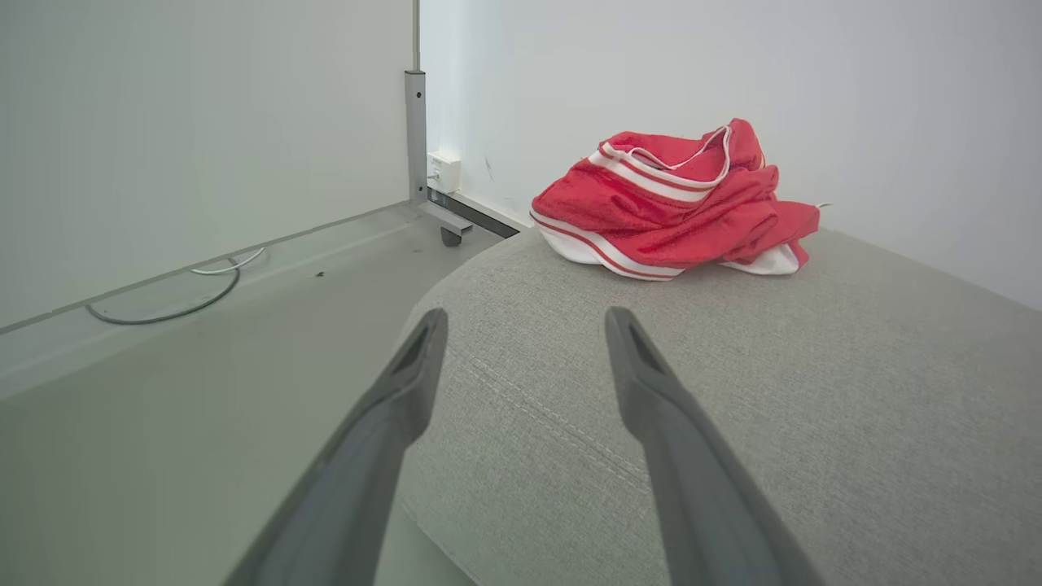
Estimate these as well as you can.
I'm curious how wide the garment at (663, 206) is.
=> 8.1 in.
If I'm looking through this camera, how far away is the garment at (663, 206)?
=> 11.4 in.
